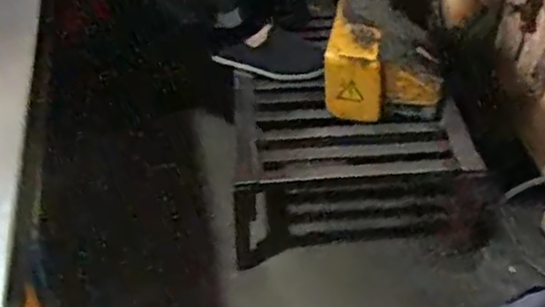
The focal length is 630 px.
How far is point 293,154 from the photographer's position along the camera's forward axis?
1.173 m

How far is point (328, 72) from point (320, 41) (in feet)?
1.159

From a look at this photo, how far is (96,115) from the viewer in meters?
1.230

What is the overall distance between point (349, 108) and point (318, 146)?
9.8 cm

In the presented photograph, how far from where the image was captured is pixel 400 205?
4.527ft

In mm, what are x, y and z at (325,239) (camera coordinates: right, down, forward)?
(114, 184, 1345)

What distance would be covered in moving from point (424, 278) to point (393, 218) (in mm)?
144

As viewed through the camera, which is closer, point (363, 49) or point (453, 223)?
point (363, 49)

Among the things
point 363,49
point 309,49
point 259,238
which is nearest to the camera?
point 363,49

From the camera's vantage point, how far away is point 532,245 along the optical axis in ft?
4.309

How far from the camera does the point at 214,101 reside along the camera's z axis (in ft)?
4.332

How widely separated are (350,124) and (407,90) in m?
0.127

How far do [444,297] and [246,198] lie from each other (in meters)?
0.489

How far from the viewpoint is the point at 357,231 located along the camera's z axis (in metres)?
1.364

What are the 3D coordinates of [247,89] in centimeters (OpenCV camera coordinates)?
(-5.3, -13.5, 133.9)

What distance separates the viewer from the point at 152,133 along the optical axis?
4.213 feet

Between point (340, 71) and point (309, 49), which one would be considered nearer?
point (340, 71)

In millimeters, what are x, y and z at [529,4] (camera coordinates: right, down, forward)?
(514, -297, 1250)

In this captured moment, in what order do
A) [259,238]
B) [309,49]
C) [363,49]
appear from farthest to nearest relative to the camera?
[309,49] > [259,238] > [363,49]

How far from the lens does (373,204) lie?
1372mm

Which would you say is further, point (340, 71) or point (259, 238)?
point (259, 238)

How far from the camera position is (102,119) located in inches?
48.76

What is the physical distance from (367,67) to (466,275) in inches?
20.03
